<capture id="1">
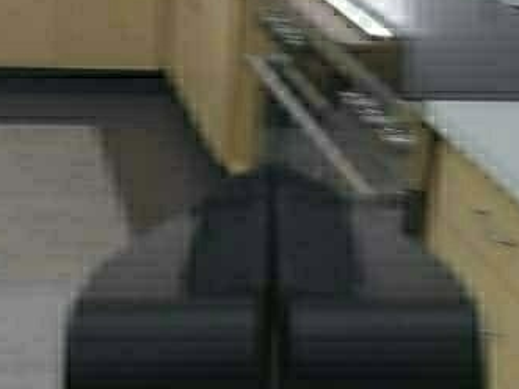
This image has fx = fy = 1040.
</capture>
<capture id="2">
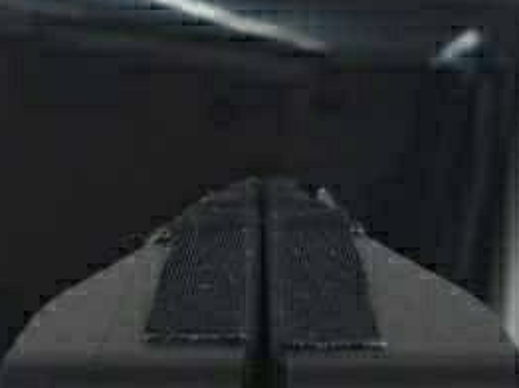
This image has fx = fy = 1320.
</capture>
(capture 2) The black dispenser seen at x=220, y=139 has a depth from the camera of 0.6 meters.
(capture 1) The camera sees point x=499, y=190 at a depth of 1.5 meters.
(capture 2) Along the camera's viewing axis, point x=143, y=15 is 0.6 meters out.
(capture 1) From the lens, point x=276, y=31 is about 2.3 meters away.
